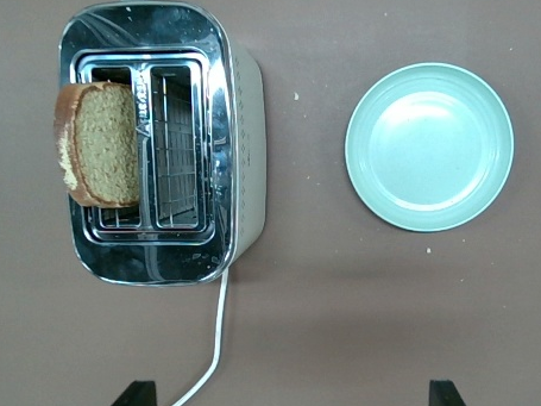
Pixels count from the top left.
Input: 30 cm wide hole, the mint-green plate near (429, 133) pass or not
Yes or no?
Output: Yes
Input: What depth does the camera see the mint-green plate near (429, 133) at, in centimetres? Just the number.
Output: 56.0
